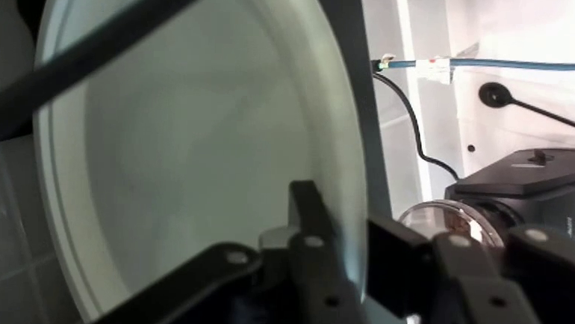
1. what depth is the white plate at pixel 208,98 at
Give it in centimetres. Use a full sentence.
The estimated depth of the white plate at pixel 208,98 from the camera is 21.9 cm.
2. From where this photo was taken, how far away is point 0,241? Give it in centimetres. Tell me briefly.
Point 0,241 has a depth from the camera of 48.5 cm.
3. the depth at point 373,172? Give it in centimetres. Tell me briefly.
The camera is separated from point 373,172 by 28.9 cm.
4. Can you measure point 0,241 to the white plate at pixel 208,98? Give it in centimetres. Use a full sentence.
The segment joining point 0,241 and the white plate at pixel 208,98 has a length of 36.8 cm.
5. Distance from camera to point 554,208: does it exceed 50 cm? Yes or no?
Yes.
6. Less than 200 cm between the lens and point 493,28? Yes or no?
Yes.
